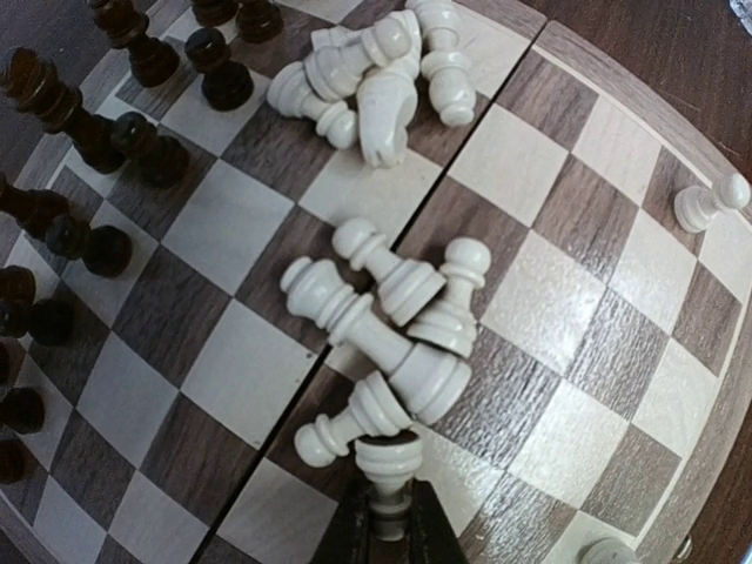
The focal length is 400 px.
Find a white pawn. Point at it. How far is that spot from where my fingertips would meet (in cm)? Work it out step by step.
Where the fingertips would meet: pixel (391, 499), depth ≈ 9.3 cm
White pawn: pixel (408, 282), depth ≈ 9.0 cm
Ahead = object depth - fingertip depth = 9.0 - 9.3 = -0.3 cm
Right of the fingertips ≈ 0.4 cm
Down from the fingertips ≈ -5.6 cm
Straight-line distance = sqrt(ahead^2 + right^2 + down^2) = sqrt((-0.3)^2 + 0.4^2 + (-5.6)^2) = 5.6 cm
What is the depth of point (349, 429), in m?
0.088
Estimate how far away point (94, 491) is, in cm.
9.2
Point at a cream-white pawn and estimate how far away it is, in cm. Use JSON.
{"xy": [390, 463], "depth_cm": 8.3}
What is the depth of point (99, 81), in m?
0.110
